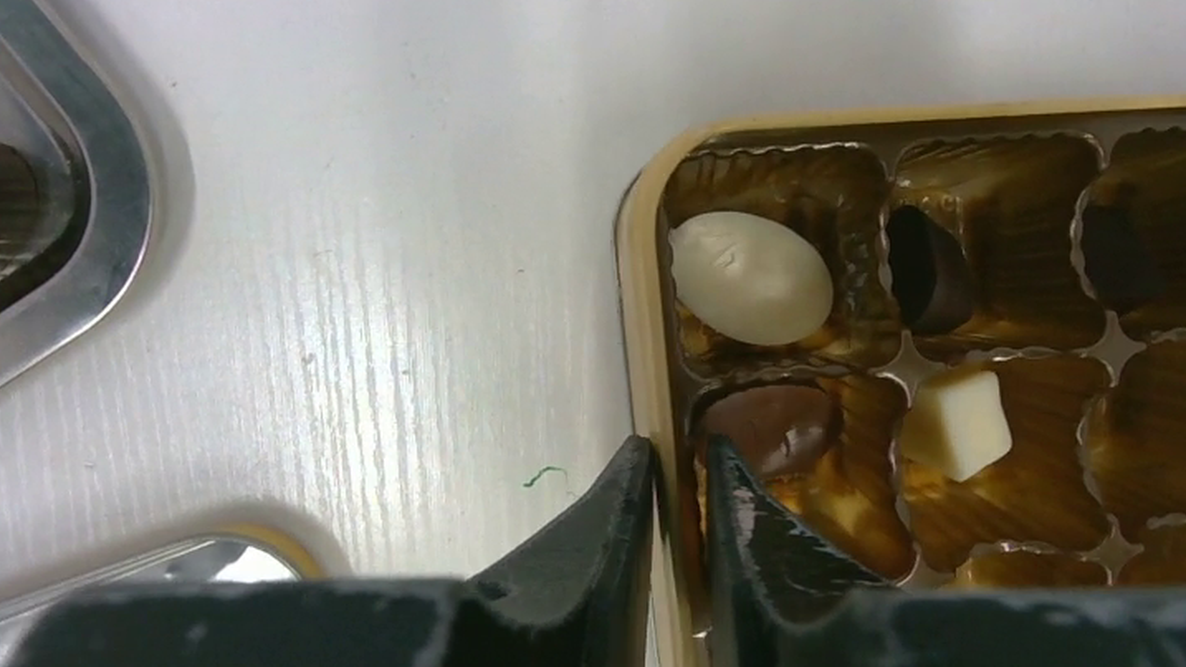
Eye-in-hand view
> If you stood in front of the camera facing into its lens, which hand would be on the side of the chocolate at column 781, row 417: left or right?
left
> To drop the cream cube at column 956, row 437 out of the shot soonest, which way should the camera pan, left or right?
left
